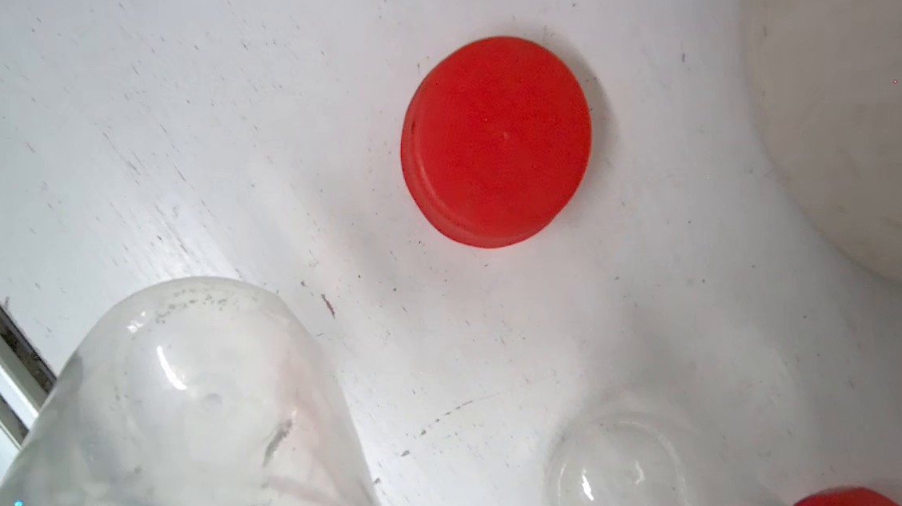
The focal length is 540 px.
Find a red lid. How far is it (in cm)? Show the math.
Location: (499, 125)
Edge pixels: (428, 74), (562, 207)
Span in pixels = √((562 − 428)² + (207 − 74)²) = 189 px
Actual span ≈ 6.4 cm
Distance from the camera = focal length × actual span ÷ span in pixels = 540 × 6.4 ÷ 189 = 18.3 cm
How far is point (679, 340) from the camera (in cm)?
22.8
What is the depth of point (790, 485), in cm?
23.7
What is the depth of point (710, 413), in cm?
23.3
